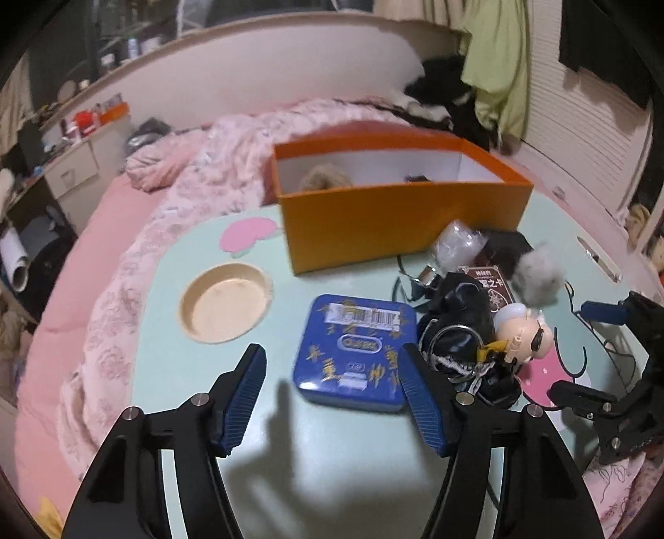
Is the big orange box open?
Yes, it's open.
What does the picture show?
A robot gripper reaches over a pale table holding a blue tin, a round beige dish, an open orange box and a pile of small items, with a pink bed behind.
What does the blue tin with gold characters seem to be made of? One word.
Metal
What's the depth to the orange box near x=398, y=219, in centimeters?
roughly 17.5 centimeters
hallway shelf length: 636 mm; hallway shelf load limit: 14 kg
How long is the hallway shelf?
The hallway shelf is 636 mm long.
